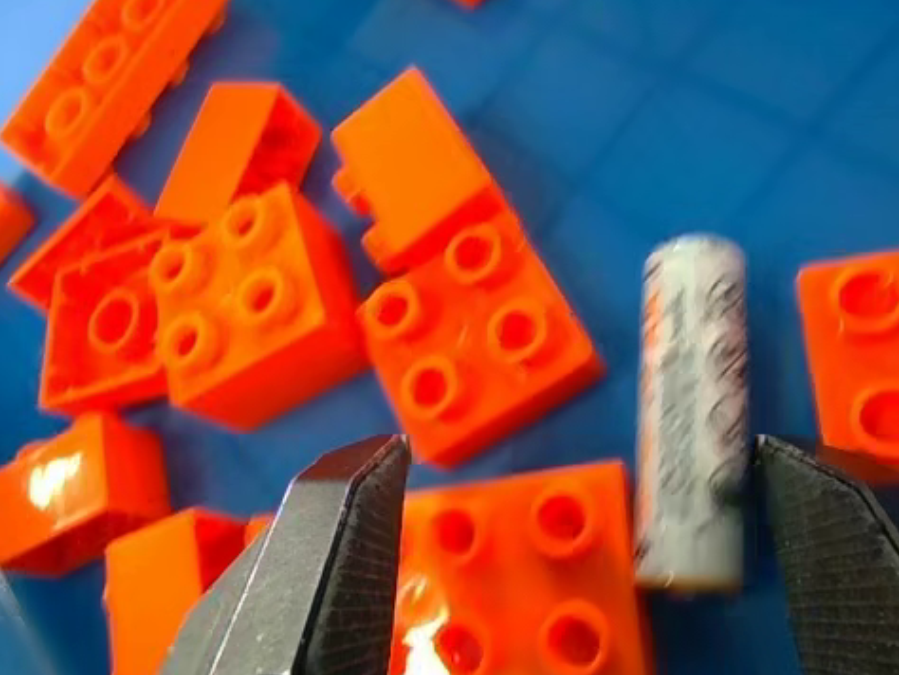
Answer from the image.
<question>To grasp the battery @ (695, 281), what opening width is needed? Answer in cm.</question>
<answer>I'd put it at 1.4 cm.</answer>
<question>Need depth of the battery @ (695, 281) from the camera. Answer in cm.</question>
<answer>It's about 10.4 cm away.</answer>
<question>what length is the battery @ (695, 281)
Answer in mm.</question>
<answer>Best guess, 49 mm.</answer>
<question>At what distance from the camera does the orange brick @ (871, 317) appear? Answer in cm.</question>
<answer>Approximately 10.0 cm.</answer>
